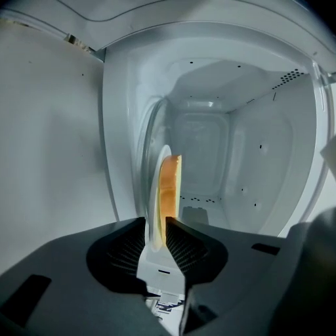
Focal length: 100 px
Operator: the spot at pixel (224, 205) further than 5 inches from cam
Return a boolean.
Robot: true
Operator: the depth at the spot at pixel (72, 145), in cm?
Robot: 6.8 centimeters
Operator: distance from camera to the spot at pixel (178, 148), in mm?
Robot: 322 millimeters
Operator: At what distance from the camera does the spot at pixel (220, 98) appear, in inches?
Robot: 8.3 inches
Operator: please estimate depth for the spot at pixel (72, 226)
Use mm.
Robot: 68 millimeters
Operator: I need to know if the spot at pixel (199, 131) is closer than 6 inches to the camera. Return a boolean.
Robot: false
